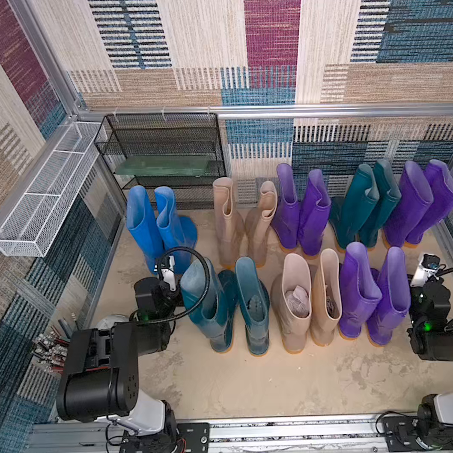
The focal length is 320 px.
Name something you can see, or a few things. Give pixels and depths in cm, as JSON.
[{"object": "tall purple boot lying", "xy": [445, 192], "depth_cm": 89.9}, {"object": "black wire mesh shelf", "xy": [184, 153], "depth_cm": 109.6}, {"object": "aluminium front rail", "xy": [338, 449], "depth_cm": 73.9}, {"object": "green tray on shelf", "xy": [135, 165], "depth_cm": 99.7}, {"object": "white wire mesh basket", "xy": [38, 214], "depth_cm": 74.2}]
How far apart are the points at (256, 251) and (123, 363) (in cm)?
55.2
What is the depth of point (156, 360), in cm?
86.8
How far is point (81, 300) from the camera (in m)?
0.98
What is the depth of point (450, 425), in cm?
62.6
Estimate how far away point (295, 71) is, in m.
0.89
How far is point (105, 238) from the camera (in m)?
1.14
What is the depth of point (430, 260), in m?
0.78
